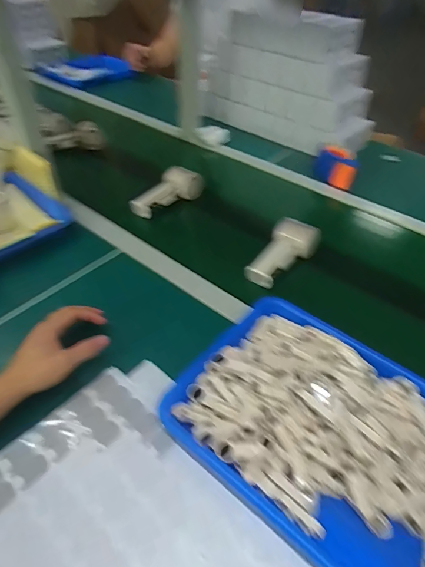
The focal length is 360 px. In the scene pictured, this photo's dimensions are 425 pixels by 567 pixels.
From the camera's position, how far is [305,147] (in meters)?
1.126

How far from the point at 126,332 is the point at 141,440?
198 millimetres

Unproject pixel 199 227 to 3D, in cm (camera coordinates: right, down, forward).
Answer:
(-2.7, -11.6, 75.3)

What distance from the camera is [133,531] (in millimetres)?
353

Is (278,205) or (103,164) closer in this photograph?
(278,205)

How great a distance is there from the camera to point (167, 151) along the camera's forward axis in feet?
3.247

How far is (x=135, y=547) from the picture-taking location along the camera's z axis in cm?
34.4

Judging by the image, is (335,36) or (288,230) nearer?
(288,230)

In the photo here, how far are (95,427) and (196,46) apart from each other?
0.991 meters

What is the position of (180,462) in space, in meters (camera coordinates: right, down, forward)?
(-0.035, 0.193, 0.392)

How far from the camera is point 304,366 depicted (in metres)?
0.456

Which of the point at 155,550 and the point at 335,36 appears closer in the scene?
the point at 155,550

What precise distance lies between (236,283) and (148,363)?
1.046 feet

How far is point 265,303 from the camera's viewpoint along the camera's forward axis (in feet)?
1.766

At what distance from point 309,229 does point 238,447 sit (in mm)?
391

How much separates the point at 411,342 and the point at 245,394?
393mm

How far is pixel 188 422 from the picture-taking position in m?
0.420

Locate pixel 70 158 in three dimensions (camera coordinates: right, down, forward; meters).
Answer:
(-0.376, -0.330, 0.966)

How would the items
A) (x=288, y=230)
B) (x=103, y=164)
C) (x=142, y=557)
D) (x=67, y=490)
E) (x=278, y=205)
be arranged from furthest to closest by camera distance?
(x=103, y=164), (x=278, y=205), (x=288, y=230), (x=67, y=490), (x=142, y=557)

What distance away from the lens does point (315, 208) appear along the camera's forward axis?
0.783m

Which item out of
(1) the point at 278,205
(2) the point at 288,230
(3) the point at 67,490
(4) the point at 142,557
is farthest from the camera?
(1) the point at 278,205

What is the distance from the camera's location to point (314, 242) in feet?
2.106

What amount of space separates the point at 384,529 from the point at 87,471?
304 millimetres
